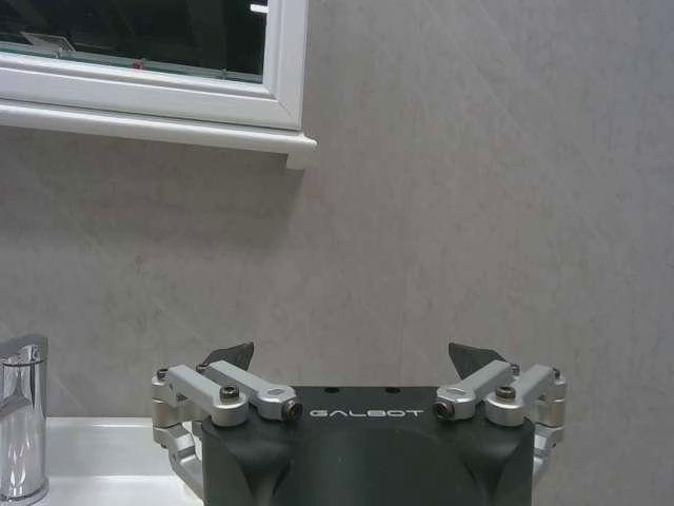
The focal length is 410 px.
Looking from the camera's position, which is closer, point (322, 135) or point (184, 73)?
point (184, 73)

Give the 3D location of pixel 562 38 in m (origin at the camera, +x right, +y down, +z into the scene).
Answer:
(0.382, -0.357, 0.666)

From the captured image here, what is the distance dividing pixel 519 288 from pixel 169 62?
599 millimetres

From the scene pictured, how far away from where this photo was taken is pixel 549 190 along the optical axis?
2.169ft

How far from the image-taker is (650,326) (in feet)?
2.26

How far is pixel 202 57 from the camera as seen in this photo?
0.50m

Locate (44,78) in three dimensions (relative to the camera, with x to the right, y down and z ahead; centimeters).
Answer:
(-30.8, -19.1, 43.8)

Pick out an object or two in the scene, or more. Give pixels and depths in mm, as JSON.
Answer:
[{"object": "tap", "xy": [21, 423], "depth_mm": 461}]

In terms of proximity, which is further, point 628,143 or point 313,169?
point 628,143

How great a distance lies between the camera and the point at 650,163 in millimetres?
691

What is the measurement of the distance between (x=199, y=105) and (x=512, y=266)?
512mm

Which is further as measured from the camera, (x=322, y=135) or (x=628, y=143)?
(x=628, y=143)

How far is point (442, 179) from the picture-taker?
63.3 cm

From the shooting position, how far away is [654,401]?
2.268ft

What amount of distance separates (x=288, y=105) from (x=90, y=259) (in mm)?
338

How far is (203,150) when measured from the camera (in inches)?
22.63

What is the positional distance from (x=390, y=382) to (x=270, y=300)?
22.1 cm

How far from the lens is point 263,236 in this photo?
0.59m
